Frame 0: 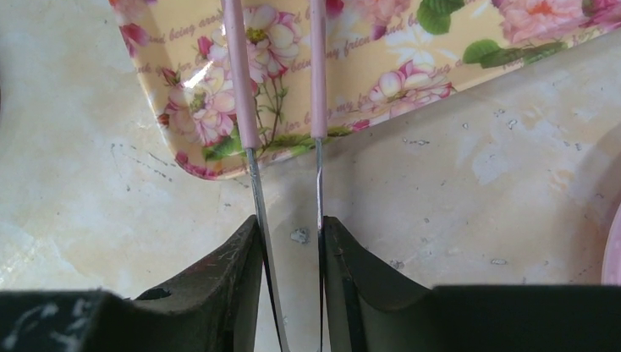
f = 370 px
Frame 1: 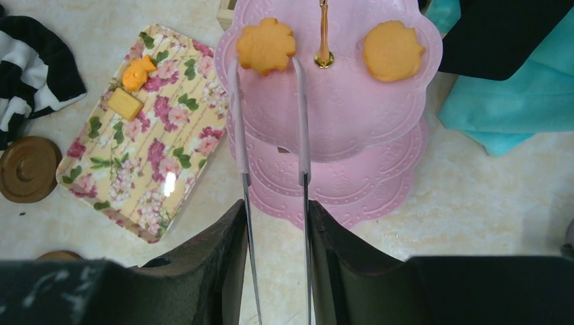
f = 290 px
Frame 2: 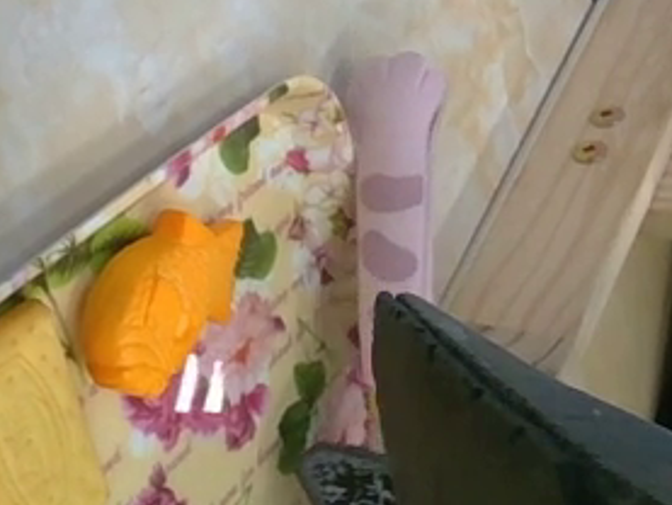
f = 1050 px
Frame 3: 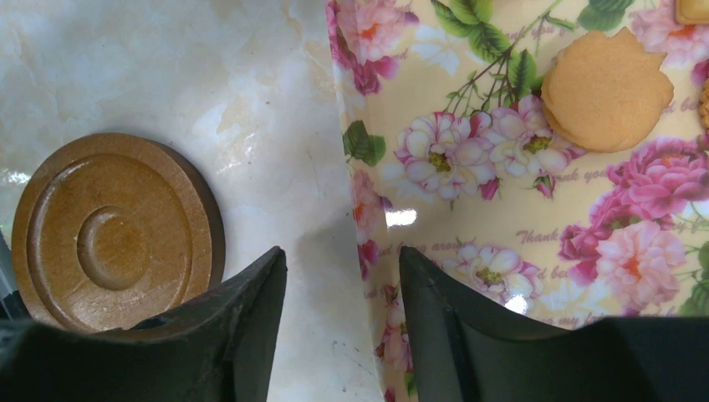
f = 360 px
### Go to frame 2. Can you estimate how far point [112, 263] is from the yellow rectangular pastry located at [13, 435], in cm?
4.8 cm

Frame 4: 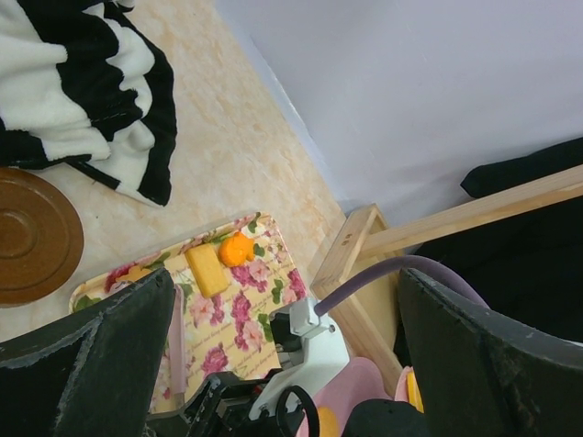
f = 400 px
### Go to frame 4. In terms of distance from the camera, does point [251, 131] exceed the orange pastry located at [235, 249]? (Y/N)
Y

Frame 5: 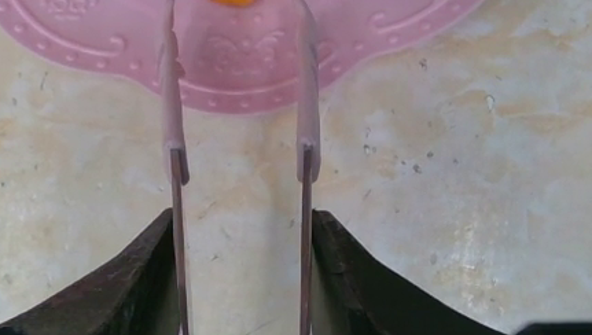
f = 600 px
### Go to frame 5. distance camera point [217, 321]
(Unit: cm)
24.1 cm

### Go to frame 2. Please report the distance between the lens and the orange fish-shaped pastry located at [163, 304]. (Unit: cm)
25.1 cm

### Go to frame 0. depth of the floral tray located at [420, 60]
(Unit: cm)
15.3 cm

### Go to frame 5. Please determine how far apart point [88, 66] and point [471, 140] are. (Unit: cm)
15.6 cm

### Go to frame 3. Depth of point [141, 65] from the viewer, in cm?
17.8 cm

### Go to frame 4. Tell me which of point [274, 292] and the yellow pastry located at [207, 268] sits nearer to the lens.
the yellow pastry located at [207, 268]

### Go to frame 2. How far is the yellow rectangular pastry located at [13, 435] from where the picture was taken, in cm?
22.8 cm

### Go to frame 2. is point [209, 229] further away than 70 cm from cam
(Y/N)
N

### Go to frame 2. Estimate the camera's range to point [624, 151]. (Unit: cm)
43.8 cm

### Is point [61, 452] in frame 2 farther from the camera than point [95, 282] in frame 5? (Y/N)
Y

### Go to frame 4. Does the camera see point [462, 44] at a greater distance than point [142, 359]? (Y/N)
Y

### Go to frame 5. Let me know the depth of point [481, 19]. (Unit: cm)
24.2 cm

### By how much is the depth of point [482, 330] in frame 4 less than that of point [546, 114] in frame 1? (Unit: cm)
20.2 cm

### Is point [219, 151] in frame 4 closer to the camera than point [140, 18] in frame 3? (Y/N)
N

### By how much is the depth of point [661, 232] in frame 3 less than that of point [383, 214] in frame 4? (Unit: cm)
63.4 cm

